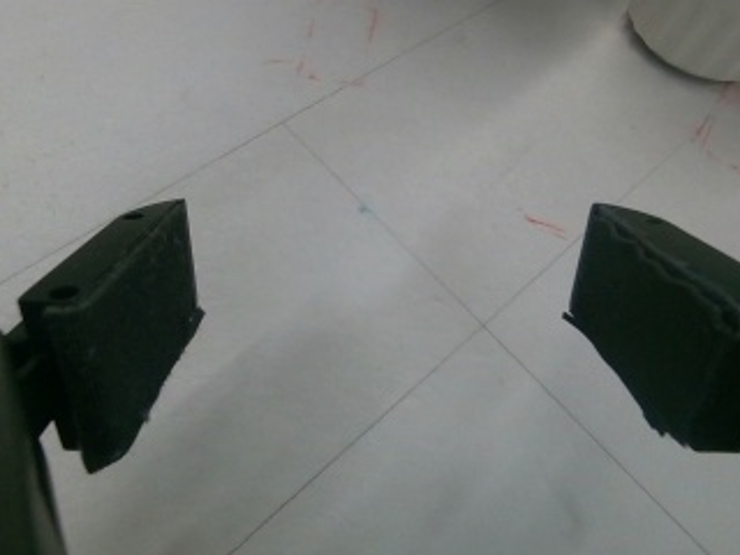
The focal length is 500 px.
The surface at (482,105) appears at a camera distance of 18.1 cm.
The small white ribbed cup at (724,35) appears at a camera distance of 17.7 cm.
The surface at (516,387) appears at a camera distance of 13.6 cm.
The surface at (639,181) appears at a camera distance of 17.3 cm.
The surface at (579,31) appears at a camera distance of 20.4 cm.
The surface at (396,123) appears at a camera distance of 17.2 cm.
